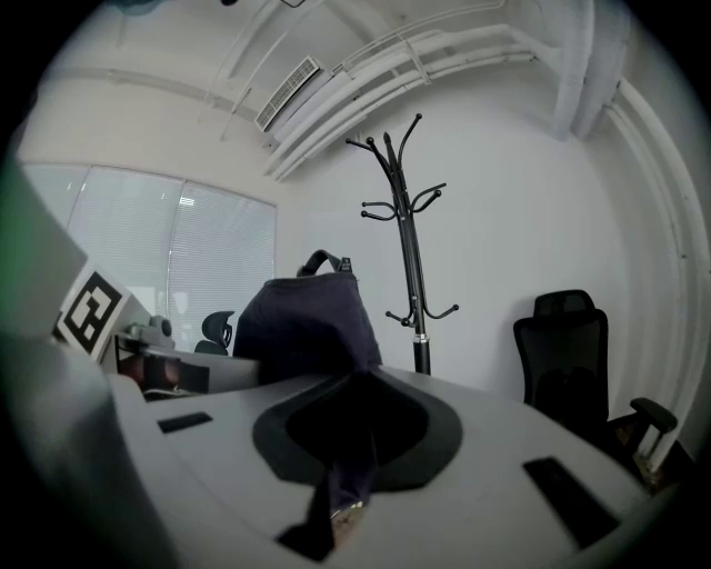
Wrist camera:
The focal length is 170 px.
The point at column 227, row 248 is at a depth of 1474 mm.
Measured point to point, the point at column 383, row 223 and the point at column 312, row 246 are 865 mm apart.
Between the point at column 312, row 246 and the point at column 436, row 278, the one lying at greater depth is the point at column 312, row 246.
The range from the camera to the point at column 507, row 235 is 760 mm.
